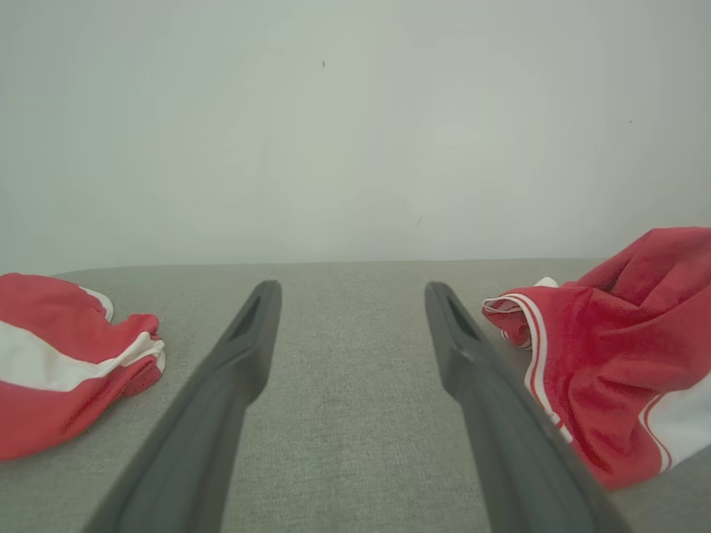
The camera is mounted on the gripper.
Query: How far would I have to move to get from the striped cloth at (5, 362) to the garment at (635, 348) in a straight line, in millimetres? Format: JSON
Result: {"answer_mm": 421}
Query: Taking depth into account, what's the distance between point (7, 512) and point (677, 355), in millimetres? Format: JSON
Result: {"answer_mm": 402}
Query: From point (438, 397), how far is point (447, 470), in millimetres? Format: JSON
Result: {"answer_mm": 56}
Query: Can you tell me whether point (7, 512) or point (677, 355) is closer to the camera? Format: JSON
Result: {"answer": "point (7, 512)"}
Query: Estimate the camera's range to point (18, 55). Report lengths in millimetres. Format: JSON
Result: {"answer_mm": 463}
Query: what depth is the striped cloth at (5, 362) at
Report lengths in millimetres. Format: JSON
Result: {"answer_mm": 214}
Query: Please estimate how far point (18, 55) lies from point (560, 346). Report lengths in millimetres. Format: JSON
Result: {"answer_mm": 744}
